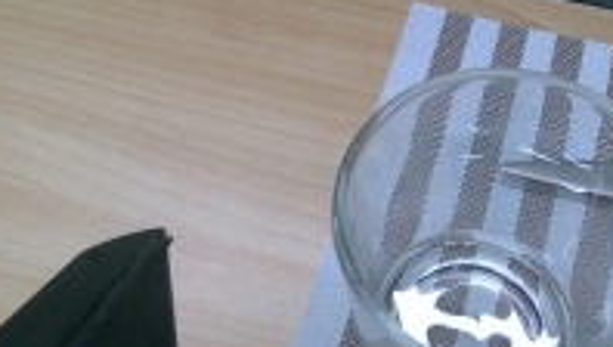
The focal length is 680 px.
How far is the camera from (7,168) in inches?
10.11

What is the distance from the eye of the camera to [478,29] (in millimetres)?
272

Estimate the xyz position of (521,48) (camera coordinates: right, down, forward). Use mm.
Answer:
(86, -50, 265)

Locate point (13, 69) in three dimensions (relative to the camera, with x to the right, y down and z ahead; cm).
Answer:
(-11.5, -4.1, 28.2)

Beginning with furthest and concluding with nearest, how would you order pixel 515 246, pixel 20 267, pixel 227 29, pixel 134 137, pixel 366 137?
pixel 227 29
pixel 134 137
pixel 20 267
pixel 515 246
pixel 366 137

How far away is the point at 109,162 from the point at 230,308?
0.075 m

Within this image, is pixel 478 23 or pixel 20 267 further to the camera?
pixel 478 23

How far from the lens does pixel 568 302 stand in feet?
0.645

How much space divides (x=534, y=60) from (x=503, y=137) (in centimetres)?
10.9

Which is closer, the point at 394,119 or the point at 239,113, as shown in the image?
the point at 394,119

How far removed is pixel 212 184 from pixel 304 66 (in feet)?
0.203

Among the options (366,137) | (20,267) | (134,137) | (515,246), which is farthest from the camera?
(134,137)

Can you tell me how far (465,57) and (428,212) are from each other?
0.310 feet

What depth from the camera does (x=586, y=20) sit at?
0.885ft

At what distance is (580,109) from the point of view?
0.150m

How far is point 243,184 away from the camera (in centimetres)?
24.4

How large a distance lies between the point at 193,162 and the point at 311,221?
0.050 m

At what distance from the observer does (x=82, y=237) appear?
0.239 meters

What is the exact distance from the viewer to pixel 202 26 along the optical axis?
0.937 feet

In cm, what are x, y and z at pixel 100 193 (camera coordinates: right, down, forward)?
(-7.3, 0.8, 24.7)

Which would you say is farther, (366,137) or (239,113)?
(239,113)

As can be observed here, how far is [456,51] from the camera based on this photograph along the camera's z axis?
26.7 cm

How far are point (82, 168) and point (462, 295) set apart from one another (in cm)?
14.4
